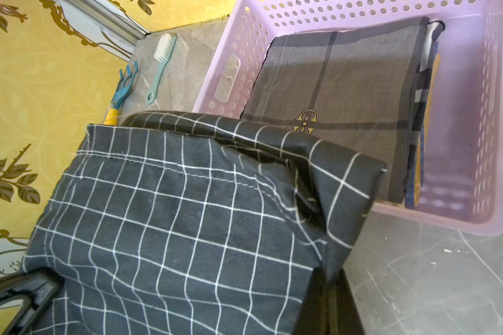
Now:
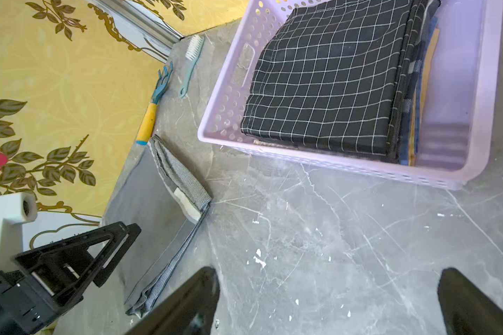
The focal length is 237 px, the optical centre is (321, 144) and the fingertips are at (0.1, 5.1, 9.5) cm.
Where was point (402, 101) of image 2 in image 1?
[410, 134]
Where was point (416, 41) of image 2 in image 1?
[424, 70]
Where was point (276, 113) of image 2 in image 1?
[274, 141]
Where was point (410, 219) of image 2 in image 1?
[416, 254]
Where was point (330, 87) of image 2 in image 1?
[336, 121]
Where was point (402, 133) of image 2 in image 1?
[410, 168]
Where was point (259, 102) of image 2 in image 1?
[255, 128]
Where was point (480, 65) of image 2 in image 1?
[499, 107]
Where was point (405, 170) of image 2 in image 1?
[417, 215]
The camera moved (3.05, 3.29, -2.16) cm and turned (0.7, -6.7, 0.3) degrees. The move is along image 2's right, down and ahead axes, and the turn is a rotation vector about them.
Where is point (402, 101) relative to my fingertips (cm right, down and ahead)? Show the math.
Match in image 1: (410, 134)
Lens distortion: small
Corrected for the turn = (410, 134) rotated by (-0.7, 6.7, -0.3) degrees = (443, 136)
Parallax in x = 443 - 402 = 41 px
Pixels from centre = 443 - 321 = 122 px
Depth = (focal length * move right - pixels from centre * move ahead) / parallax = (237 * 3.05 - 122 * (-2.16)) / 41 = (722.85 - (-263.52)) / 41 = 986.37 / 41 = 24.1 cm
Right of the camera ≈ 8.2 cm
Down from the camera ≈ -4.1 cm
Offset = (right, down, depth) - fingertips = (8.2, -4.1, 24.1) - (0.1, 5.1, 9.5) = (8.1, -9.2, 14.6) cm
Would the fingertips close on that exact spot? no
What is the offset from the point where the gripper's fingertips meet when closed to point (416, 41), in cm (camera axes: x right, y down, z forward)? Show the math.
Match in image 1: (424, 70)
Lens distortion: small
Corrected for the turn = (424, 70) rotated by (-0.7, 6.7, -0.3) degrees = (458, 68)
Parallax in x = 458 - 416 = 42 px
Pixels from centre = 458 - 321 = 137 px
Depth = (focal length * move right - pixels from centre * move ahead) / parallax = (237 * 3.05 - 137 * (-2.16)) / 42 = (722.85 - (-295.92)) / 42 = 1018.77 / 42 = 24.3 cm
Right of the camera ≈ 9.8 cm
Down from the camera ≈ -9.9 cm
Offset = (right, down, depth) - fingertips = (9.8, -9.9, 24.3) - (0.1, 5.1, 9.5) = (9.7, -15.0, 14.8) cm
Would the fingertips close on that exact spot? no
